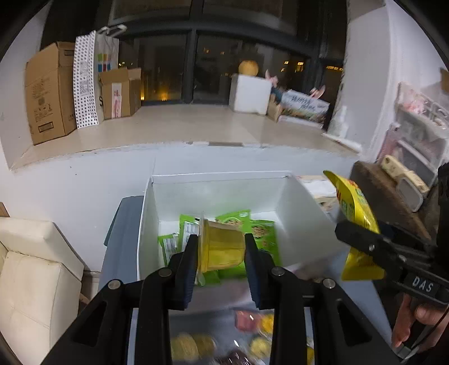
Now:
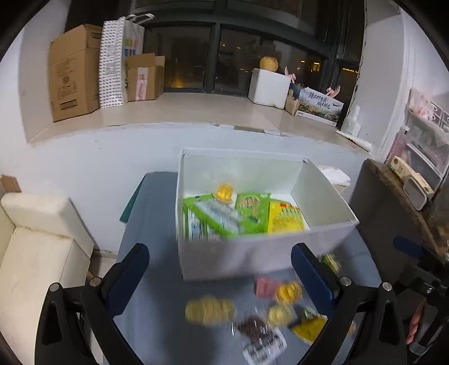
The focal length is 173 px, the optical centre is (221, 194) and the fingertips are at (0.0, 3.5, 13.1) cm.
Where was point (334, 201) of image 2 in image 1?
[320, 223]
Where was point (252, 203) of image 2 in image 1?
[232, 225]
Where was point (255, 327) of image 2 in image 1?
[237, 359]
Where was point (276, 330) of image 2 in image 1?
[259, 362]
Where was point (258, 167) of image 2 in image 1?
[234, 188]
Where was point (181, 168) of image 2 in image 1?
[148, 199]
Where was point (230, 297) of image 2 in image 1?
[210, 332]
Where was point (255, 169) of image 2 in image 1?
[230, 190]
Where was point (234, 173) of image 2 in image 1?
[208, 197]
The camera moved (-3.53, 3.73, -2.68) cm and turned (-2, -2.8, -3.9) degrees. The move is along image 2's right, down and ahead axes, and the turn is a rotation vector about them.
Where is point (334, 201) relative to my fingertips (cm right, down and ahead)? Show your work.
Same point in image 1: (320, 223)
Lens distortion: too large to triangulate
Estimated depth ≈ 28.2 cm
Right of the camera ≈ 21.7 cm
Down from the camera ≈ 1.4 cm
Offset = (right, down, depth) − fingertips = (21.7, 1.4, 28.2) − (0.0, 3.5, 13.1) = (21.7, -2.1, 15.1) cm
Would closing now pinch that exact spot? no
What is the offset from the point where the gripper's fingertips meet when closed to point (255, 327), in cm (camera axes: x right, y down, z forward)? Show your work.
Same point in image 1: (237, 359)
Lens distortion: too large to triangulate
Estimated depth ≈ 19.1 cm
Right of the camera ≈ 4.9 cm
Down from the camera ≈ 19.1 cm
Offset = (right, down, depth) − fingertips = (4.9, 19.1, 19.1) − (0.0, 3.5, 13.1) = (4.9, 15.6, 6.0) cm
Would closing now pinch that exact spot? no
